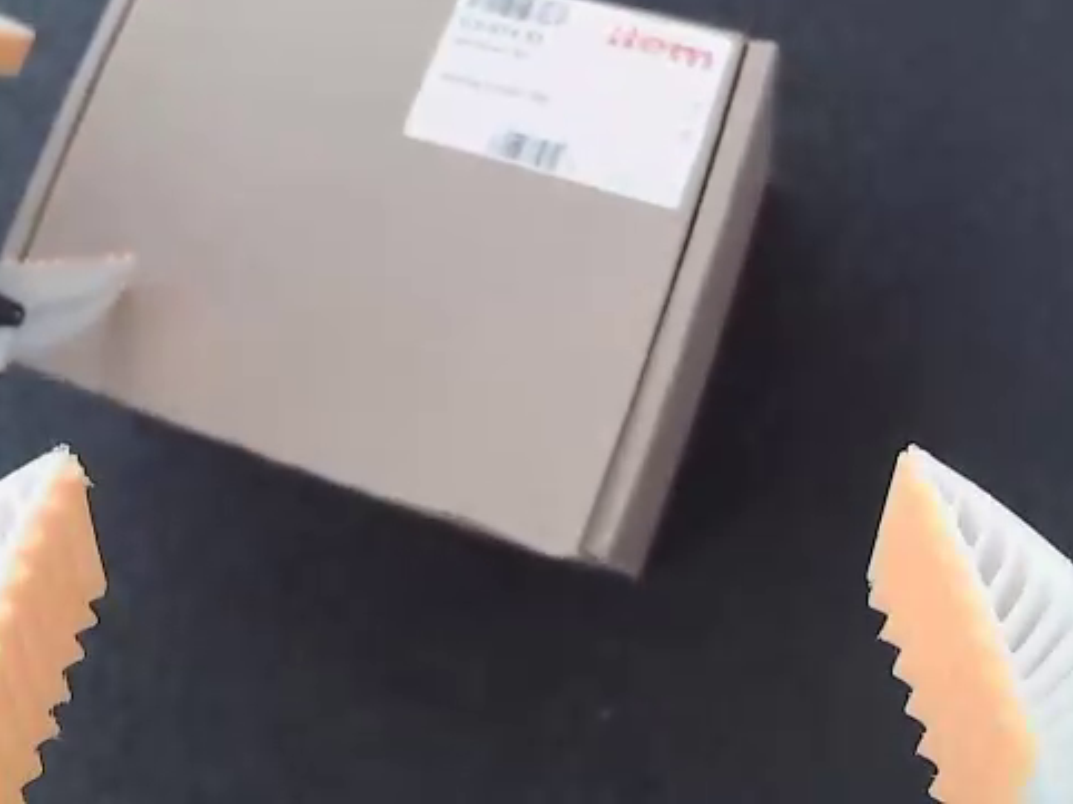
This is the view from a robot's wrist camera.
The length of the smooth white paper label is what?
A: 7cm
B: 15cm
-> A: 7cm
What's the z-distance of the cardboard box from the camera?
A: 121cm
B: 14cm
C: 28cm
D: 59cm
-> C: 28cm
